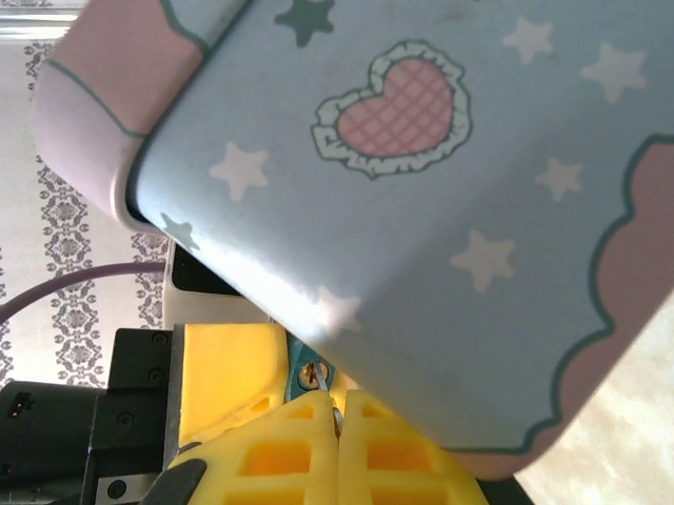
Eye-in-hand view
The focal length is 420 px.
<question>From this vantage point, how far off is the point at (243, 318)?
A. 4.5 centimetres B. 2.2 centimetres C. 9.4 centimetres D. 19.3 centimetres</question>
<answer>D.</answer>
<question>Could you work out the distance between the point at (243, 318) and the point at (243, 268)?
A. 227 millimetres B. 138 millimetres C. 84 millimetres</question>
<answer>B.</answer>
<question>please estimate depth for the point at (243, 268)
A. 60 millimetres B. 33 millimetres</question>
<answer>A.</answer>
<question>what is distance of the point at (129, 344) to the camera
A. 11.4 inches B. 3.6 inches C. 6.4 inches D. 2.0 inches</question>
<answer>C.</answer>
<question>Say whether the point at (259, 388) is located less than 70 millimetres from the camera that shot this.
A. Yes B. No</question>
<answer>B.</answer>
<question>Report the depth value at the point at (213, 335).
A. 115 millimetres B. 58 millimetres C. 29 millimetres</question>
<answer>A.</answer>
